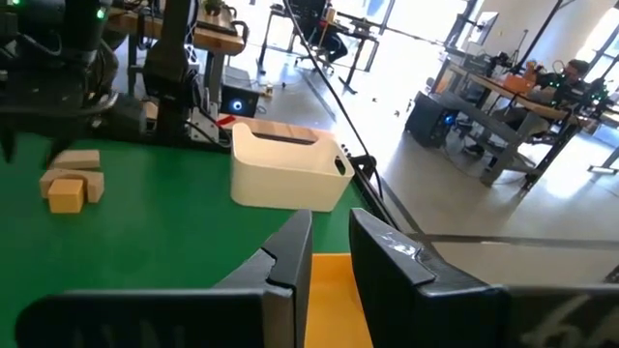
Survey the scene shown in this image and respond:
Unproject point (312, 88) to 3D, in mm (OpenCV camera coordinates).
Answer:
(63, -1062, 4028)

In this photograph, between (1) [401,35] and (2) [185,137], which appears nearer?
(2) [185,137]

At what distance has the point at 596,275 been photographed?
2.206 meters

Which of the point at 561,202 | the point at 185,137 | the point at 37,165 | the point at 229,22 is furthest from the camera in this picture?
the point at 561,202

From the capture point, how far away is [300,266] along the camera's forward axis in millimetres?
67

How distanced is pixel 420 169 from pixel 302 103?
141.8 centimetres

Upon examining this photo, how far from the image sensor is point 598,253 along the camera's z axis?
8.101 ft

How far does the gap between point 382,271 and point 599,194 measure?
4939 millimetres

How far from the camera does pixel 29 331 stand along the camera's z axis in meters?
0.035

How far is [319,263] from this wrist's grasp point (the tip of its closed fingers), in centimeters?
28.1

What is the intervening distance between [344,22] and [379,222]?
413.8 centimetres

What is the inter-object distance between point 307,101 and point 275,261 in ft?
11.697

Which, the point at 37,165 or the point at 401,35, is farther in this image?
the point at 401,35

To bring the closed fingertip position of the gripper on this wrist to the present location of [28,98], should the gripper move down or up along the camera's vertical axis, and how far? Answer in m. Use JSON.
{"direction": "up", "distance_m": 0.079}

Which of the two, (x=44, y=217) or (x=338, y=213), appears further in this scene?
(x=338, y=213)

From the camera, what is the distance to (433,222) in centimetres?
219.7

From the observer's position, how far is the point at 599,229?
2842 millimetres

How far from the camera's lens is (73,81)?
285 millimetres

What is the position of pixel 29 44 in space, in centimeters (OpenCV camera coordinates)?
(-23.8, -10.8, 26.5)

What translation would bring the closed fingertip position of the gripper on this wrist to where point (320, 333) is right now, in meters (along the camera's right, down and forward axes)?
(0.003, 0.157, 0.229)

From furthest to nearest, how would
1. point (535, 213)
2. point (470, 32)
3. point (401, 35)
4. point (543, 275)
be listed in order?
point (401, 35)
point (470, 32)
point (535, 213)
point (543, 275)

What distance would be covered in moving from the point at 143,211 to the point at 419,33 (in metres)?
4.387

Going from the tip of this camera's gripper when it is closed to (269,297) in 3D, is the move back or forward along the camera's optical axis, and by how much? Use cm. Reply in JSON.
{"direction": "back", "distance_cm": 7.1}

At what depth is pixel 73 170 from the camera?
40.1 centimetres

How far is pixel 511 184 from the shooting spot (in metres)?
3.217

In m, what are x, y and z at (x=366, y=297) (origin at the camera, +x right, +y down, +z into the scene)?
(0.018, 0.038, 0.094)
